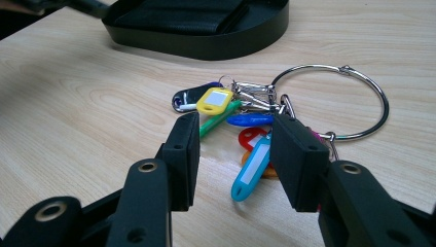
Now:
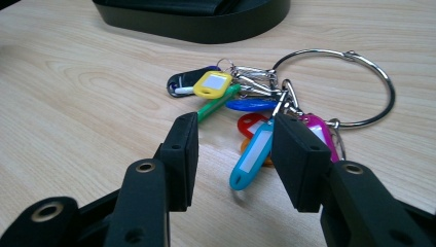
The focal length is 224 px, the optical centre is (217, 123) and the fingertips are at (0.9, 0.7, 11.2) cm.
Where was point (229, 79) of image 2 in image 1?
[230, 95]
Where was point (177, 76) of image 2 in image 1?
[181, 93]
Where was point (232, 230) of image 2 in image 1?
[234, 239]
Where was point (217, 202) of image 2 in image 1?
[219, 212]
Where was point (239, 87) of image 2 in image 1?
[239, 103]
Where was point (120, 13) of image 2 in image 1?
[128, 33]
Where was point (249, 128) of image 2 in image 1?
[249, 141]
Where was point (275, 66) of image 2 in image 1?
[273, 82]
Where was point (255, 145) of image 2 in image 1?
[255, 158]
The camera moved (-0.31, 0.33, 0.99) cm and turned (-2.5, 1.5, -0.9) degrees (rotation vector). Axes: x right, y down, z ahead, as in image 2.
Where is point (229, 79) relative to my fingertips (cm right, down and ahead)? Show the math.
Same point in image 1: (230, 95)
Lens distortion: small
With the camera's turn undone = (230, 95) rotated by (2.5, -1.5, 0.9) degrees = (225, 85)
Disparity in y = 85 - 79 = 6 px, too small to triangulate
Depth by eye: about 16.8 cm
Right of the camera = (x - centre x) * depth / focal length = (229 - 217) * 16.8 / 224 = 0.9 cm
Down from the camera = (y - centre y) * depth / focal length = (79 - 123) * 16.8 / 224 = -3.3 cm
Offset = (right, down, depth) - fingertips = (0.9, -3.3, 16.8) - (0.9, 0.7, 11.2) = (0.0, -4.0, 5.6) cm
Between the fingers? no
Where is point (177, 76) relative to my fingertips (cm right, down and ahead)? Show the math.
Same point in image 1: (181, 93)
Lens distortion: small
With the camera's turn undone = (181, 93) rotated by (2.5, -1.5, 0.9) degrees = (175, 82)
Disparity in y = 82 - 76 = 6 px, too small to triangulate
Depth by eye: about 19.7 cm
Right of the camera = (x - centre x) * depth / focal length = (177 - 217) * 19.7 / 224 = -3.5 cm
Down from the camera = (y - centre y) * depth / focal length = (76 - 123) * 19.7 / 224 = -4.1 cm
Offset = (right, down, depth) - fingertips = (-3.5, -4.1, 19.7) - (0.9, 0.7, 11.2) = (-4.4, -4.8, 8.5) cm
Between the fingers? no
